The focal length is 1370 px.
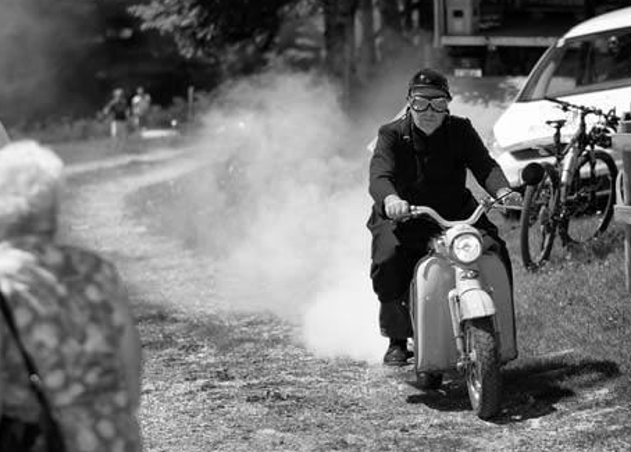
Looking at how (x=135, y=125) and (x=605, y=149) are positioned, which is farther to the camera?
(x=135, y=125)

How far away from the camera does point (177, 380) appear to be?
8.84 metres

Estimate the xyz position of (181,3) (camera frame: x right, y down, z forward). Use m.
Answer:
(-2.29, -3.80, 23.50)

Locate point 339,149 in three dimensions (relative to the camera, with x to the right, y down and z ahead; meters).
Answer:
(0.32, -1.00, 17.99)

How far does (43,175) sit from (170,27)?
20.9 m

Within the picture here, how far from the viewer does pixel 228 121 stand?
83.7 ft

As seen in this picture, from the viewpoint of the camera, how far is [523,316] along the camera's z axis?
9765mm

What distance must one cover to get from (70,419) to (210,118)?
2985cm

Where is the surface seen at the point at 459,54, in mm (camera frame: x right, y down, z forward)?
(2018, -2399, 19437)

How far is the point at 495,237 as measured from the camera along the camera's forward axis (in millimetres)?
7924

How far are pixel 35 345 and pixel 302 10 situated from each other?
24.6 meters

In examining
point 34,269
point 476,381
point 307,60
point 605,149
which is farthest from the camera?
point 307,60

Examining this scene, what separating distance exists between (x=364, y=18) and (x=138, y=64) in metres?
17.0

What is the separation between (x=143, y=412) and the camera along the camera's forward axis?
8032 millimetres

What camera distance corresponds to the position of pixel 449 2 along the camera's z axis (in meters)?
19.1

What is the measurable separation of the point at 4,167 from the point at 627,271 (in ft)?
23.3

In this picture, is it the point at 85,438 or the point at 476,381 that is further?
the point at 476,381

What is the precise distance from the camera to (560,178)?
11.7 m

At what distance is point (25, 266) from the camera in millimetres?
3580

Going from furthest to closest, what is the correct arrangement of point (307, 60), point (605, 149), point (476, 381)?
1. point (307, 60)
2. point (605, 149)
3. point (476, 381)

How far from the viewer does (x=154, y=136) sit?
113 feet

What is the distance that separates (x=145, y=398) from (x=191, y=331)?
2246 millimetres

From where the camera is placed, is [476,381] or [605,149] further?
[605,149]
